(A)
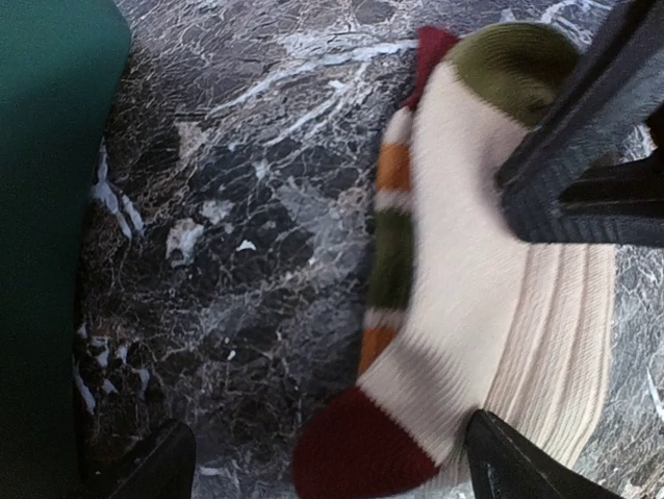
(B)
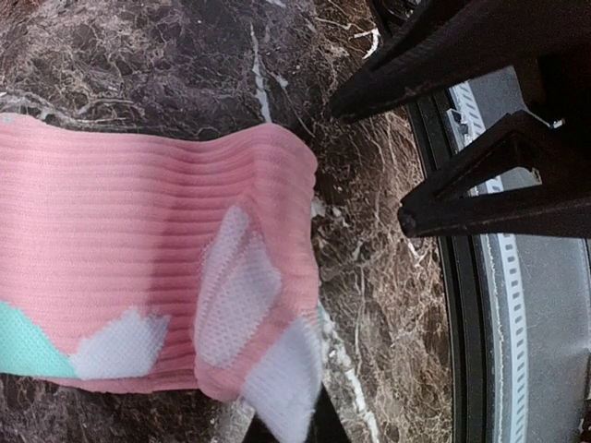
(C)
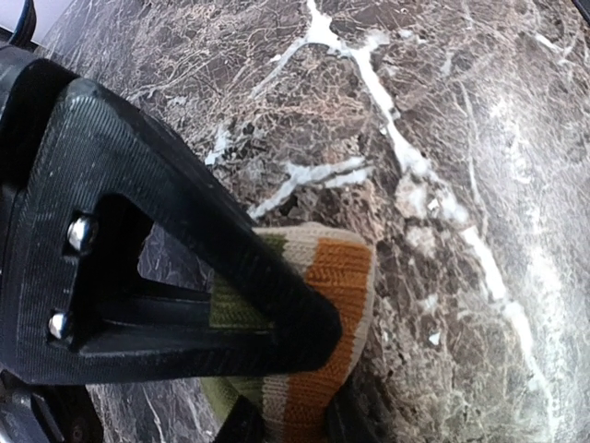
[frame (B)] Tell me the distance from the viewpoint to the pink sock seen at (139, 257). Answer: Around 9.4cm.
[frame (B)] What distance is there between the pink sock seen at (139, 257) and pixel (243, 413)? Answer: Just about 7.5cm.
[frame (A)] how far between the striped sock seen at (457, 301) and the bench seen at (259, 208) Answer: I'd say 6.7cm.
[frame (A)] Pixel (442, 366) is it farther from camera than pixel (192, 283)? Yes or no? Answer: no
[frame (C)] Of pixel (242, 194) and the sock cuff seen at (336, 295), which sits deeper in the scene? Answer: The more distant is pixel (242, 194).
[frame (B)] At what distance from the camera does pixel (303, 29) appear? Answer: 18.7cm, roughly.
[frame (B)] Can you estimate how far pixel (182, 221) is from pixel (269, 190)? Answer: Looks like 3.4cm.
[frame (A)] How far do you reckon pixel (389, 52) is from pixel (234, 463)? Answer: That's roughly 15.6cm.
